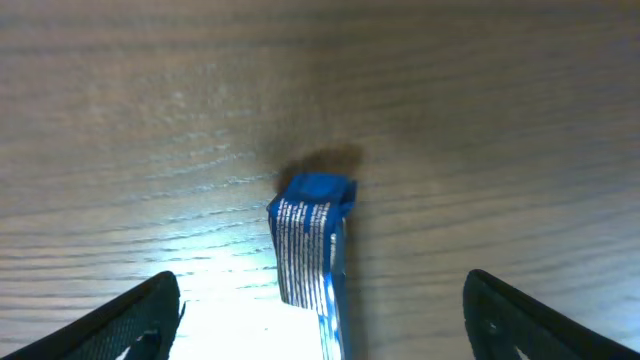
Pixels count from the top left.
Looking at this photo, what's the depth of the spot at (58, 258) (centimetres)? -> The spot at (58, 258) sits about 14.6 cm away.
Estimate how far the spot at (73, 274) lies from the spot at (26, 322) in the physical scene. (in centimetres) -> My estimate is 3.6 cm.
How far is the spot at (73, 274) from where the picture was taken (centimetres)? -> I'd say 14.7 cm.
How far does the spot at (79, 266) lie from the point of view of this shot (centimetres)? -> 14.7 cm or so.
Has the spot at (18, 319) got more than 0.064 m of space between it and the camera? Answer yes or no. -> yes
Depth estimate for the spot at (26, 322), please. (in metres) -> 0.153 m from the camera.
